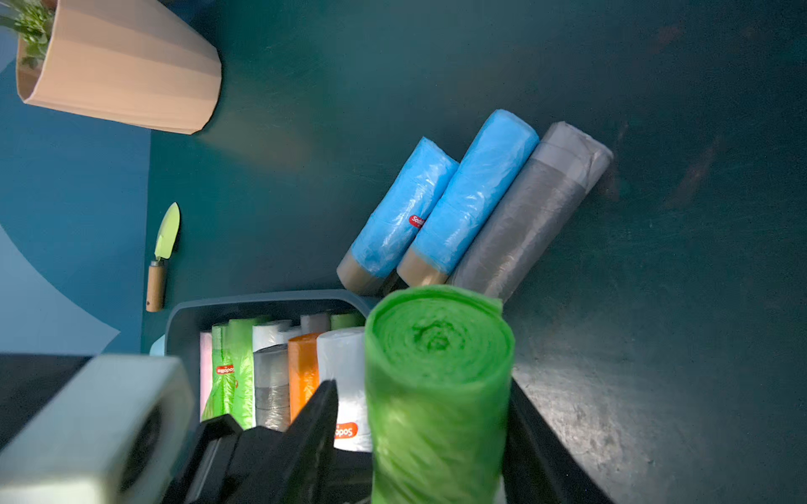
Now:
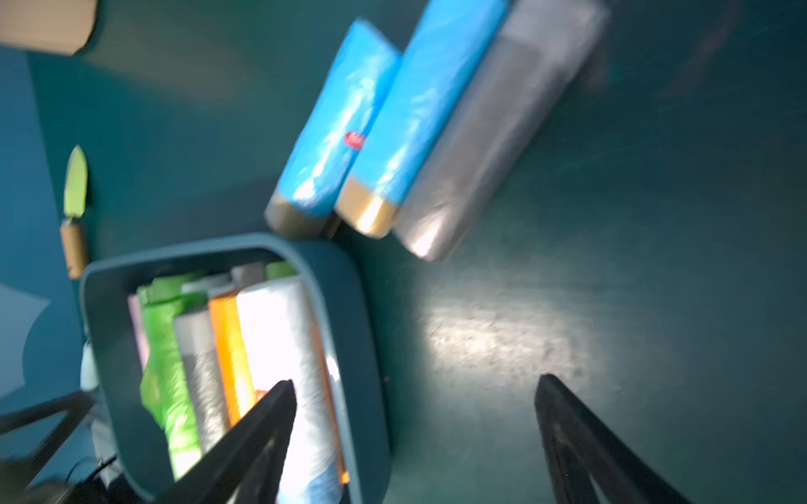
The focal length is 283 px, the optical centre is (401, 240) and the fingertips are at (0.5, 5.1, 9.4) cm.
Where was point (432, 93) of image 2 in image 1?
[481, 194]
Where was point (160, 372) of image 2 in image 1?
[222, 402]
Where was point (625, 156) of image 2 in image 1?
[637, 250]
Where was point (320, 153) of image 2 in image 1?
[388, 229]
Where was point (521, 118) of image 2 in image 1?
[551, 218]
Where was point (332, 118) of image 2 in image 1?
[400, 204]
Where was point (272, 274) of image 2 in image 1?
[337, 323]
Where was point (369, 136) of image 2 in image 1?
[428, 220]
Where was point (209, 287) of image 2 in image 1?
[276, 331]
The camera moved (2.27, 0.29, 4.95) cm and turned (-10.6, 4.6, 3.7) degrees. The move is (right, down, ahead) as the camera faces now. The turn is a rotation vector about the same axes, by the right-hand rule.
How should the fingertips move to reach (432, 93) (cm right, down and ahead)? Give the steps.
Match in image 1: (481, 194)
Lens distortion: small, but non-square pixels can throw off triangulation
Depth by eye ≈ 16.6 cm
Right of the camera ≈ 1.8 cm
Down from the camera ≈ -8.1 cm
Offset = (right, down, depth) - fingertips = (1.8, -8.1, 16.6) - (0.5, 5.1, 9.4) = (1.3, -13.2, 7.2) cm
Between the fingers? no
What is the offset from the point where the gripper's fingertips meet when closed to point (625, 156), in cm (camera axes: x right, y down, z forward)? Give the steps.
Match in image 1: (637, 250)
Lens distortion: small, but non-square pixels can throw off triangulation
Depth by eye ≈ 16.1 cm
Right of the camera ≈ 12.8 cm
Down from the camera ≈ -4.5 cm
Offset = (right, down, depth) - fingertips = (12.8, -4.5, 16.1) - (0.5, 5.1, 9.4) = (12.3, -9.6, 6.7) cm
Between the fingers? no
